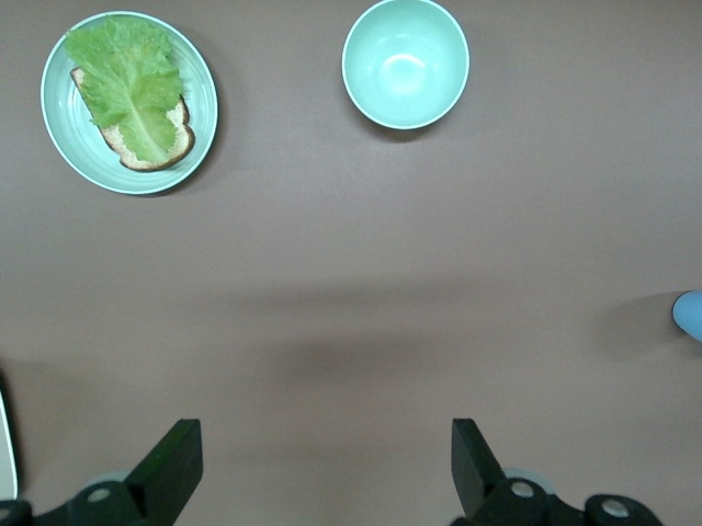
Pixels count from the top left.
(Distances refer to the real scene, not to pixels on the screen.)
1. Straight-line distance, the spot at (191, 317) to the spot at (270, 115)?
~27.2 centimetres
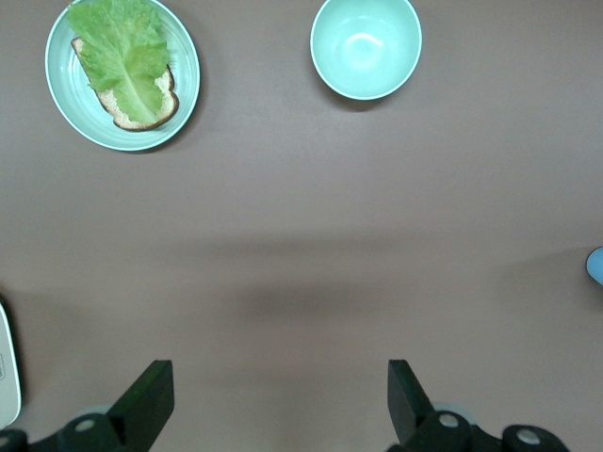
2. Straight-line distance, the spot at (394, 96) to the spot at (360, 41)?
~8.5 centimetres
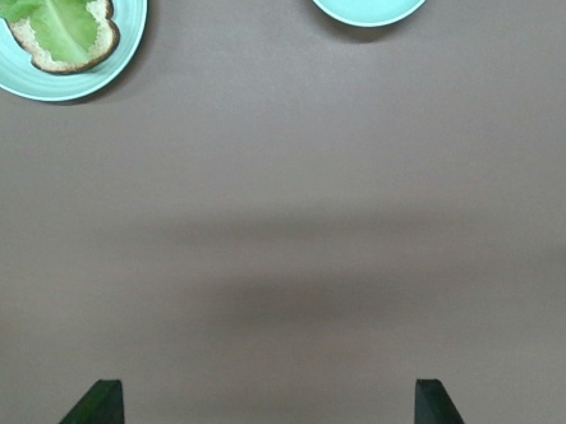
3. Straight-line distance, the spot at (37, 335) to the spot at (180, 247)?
~19.9 centimetres
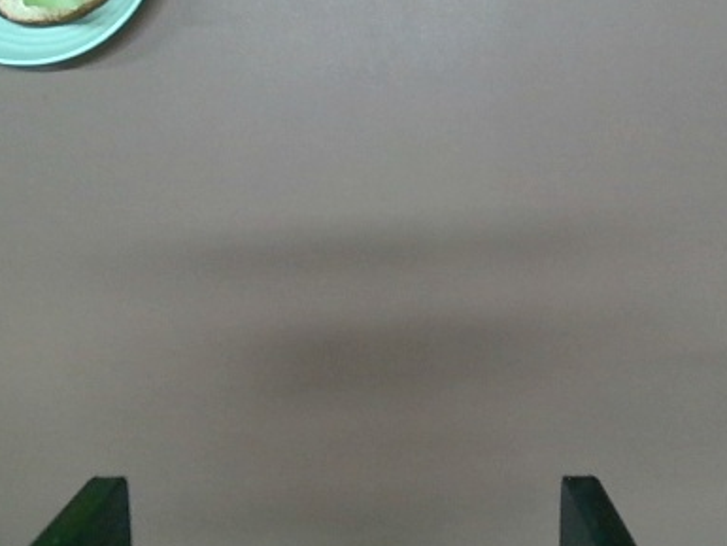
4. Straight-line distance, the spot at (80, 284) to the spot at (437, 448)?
~29.9 centimetres
